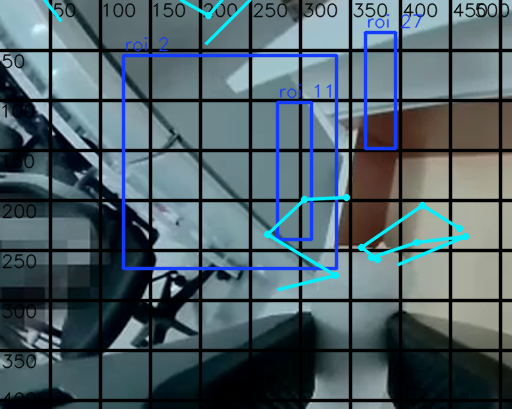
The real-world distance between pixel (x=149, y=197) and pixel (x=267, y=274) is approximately 54 cm.
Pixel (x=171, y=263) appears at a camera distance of 169 cm.
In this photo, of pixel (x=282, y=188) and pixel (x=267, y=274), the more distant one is pixel (x=267, y=274).
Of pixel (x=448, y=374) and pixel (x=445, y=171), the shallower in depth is pixel (x=448, y=374).
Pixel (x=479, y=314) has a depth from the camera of 24 cm.
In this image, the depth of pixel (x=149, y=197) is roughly 109 cm.
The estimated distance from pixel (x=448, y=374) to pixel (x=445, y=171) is 32 cm.
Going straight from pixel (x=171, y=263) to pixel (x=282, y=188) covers 114 cm.
